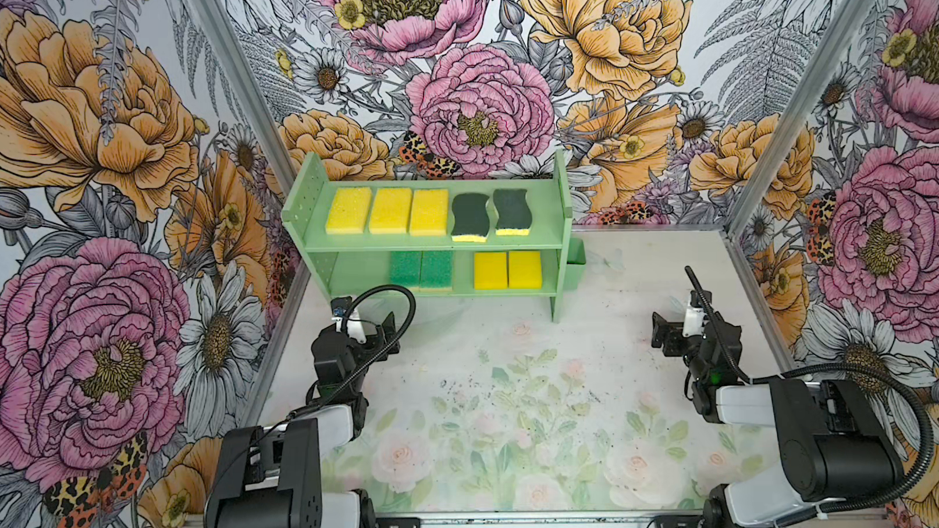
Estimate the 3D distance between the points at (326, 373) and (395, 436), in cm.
26.1
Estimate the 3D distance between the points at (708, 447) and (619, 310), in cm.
36.3
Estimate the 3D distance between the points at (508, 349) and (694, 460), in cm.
42.8
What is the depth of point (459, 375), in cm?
95.6
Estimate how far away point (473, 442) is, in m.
0.865
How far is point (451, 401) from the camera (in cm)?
91.8
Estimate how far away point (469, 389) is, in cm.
93.5
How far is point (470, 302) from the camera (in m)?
1.088
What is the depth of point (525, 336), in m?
1.022
